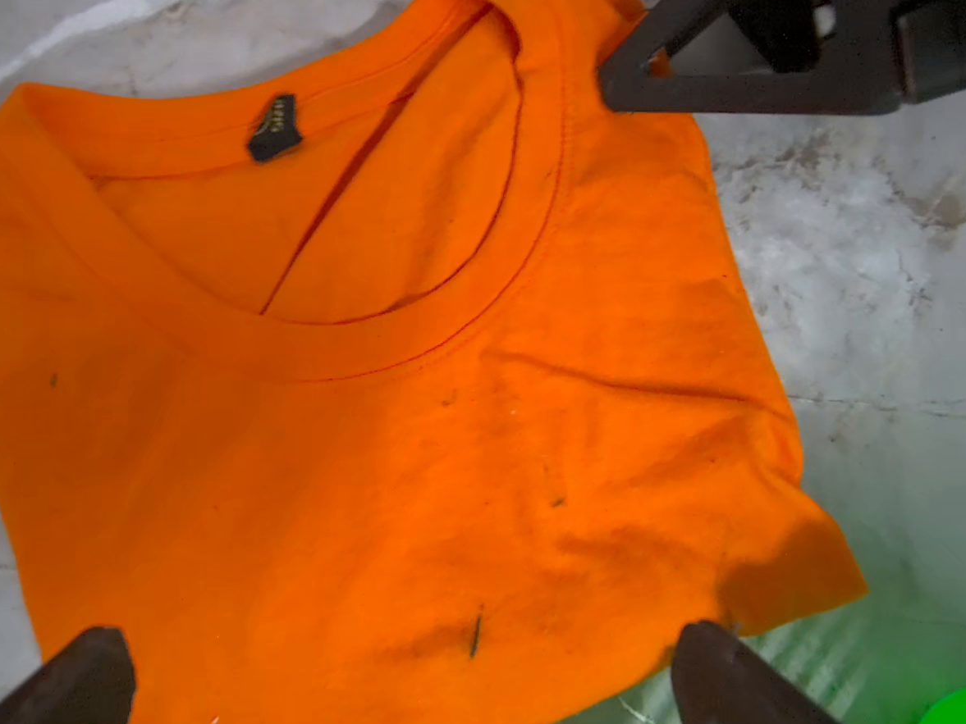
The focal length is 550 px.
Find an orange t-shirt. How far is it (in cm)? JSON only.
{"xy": [364, 401], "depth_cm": 17.1}
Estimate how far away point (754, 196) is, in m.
0.21
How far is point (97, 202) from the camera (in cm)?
16.7
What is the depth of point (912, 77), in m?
0.12
